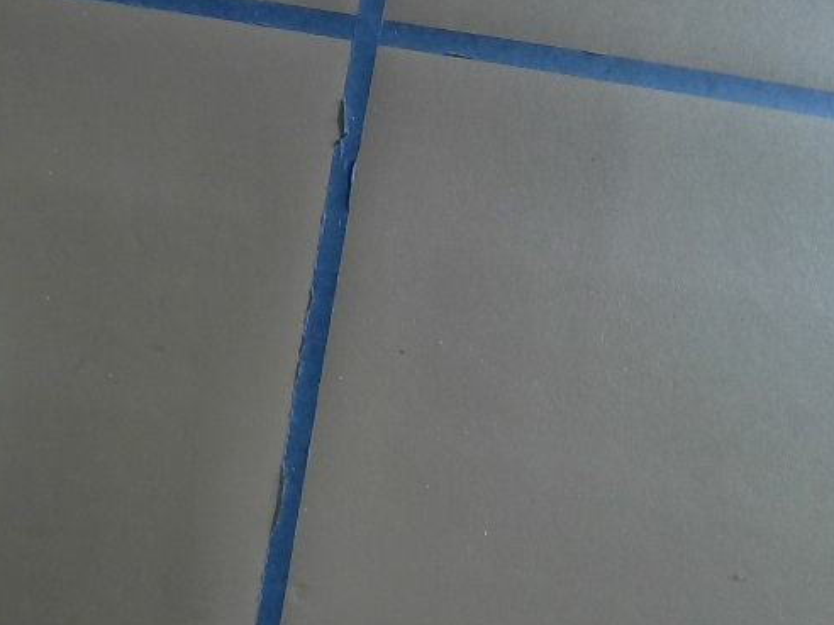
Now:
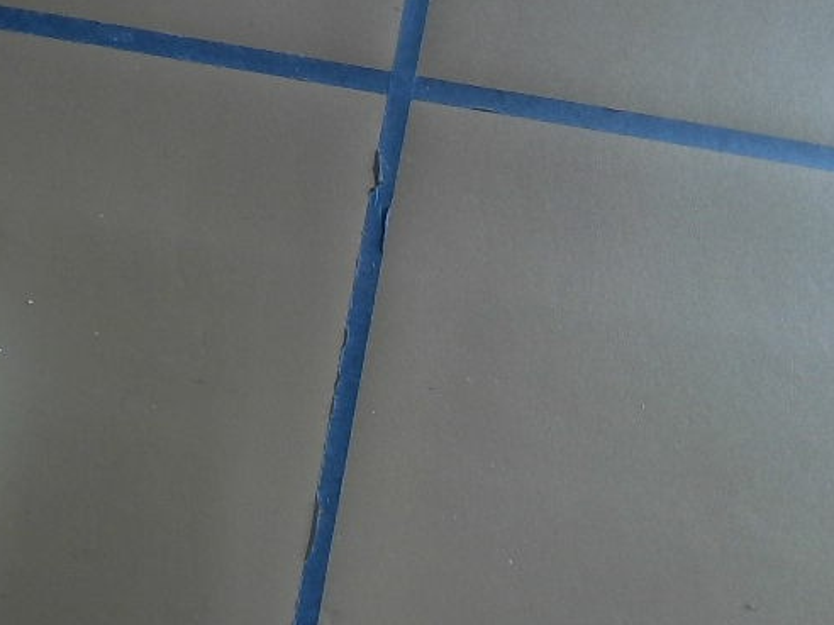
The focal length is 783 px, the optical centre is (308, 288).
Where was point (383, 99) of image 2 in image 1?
[348, 44]
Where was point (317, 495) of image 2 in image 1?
[283, 465]
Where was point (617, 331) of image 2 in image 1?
[598, 289]
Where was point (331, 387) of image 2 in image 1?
[296, 351]
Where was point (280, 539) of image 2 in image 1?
[244, 511]
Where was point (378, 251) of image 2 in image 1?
[344, 208]
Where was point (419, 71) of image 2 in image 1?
[386, 15]
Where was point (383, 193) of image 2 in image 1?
[349, 146]
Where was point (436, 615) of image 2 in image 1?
[408, 589]
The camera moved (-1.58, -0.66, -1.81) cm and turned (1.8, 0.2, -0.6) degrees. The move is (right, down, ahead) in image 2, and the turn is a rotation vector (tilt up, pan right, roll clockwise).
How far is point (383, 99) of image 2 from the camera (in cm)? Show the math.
Match in image 1: (348, 44)
Lens distortion: small
Without the rotation = (348, 44) rotated by (-1.8, -0.2, 0.6) degrees = (347, 71)
Parallax in x = 347 - 383 = -36 px
Pixels from centre = 347 - 308 = 39 px
Depth = (focal length * move right - pixels from centre * move ahead) / parallax = (783 * (-1.58) - 39 * (-1.81)) / (-36) = (-1237.14 - (-70.59)) / (-36) = -1166.55 / (-36) = 32.4 cm
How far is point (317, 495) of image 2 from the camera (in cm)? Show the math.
Match in image 1: (283, 465)
Lens distortion: small
Without the rotation = (283, 465) rotated by (-1.8, -0.2, 0.6) degrees = (278, 491)
Parallax in x = 278 - 317 = -39 px
Pixels from centre = 278 - 308 = -30 px
Depth = (focal length * move right - pixels from centre * move ahead) / parallax = (783 * (-1.58) - (-30) * (-1.81)) / (-39) = (-1237.14 - 54.3) / (-39) = -1291.44 / (-39) = 33.1 cm
